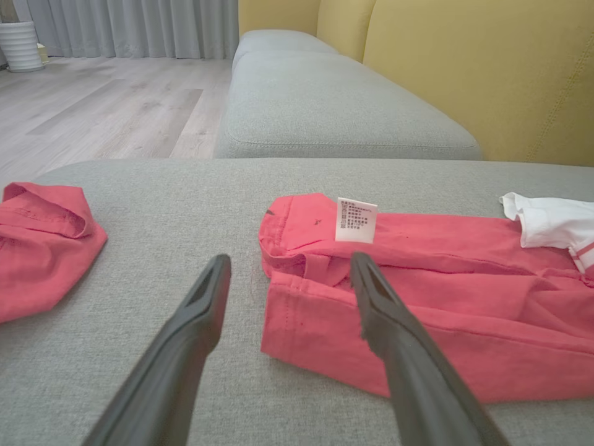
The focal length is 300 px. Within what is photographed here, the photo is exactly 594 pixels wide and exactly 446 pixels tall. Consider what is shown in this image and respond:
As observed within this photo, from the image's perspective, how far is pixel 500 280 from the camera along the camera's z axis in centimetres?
18.8

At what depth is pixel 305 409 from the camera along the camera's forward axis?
0.504ft

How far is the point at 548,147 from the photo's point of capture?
1.940ft

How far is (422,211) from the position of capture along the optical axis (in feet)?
0.988

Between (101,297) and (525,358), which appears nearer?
(525,358)

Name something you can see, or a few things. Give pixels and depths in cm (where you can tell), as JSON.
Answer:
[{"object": "garment", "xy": [450, 310]}, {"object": "yellow backrest", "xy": [510, 74], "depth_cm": 63.0}]

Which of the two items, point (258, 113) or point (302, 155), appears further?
point (258, 113)

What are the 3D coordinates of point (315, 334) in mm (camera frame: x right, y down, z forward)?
(10, 59, 156)

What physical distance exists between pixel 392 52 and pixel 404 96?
18.88 inches

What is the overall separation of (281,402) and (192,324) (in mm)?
107

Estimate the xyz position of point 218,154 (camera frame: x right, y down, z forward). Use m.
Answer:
(-0.162, -0.139, 0.619)

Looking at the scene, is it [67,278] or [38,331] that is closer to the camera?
[38,331]

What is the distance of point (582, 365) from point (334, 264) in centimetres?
14.7

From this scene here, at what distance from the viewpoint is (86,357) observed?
0.166 metres

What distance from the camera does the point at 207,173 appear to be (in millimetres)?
368

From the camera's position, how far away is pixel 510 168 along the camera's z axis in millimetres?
435

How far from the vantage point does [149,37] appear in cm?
316.4

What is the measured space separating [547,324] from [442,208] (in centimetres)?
15.1
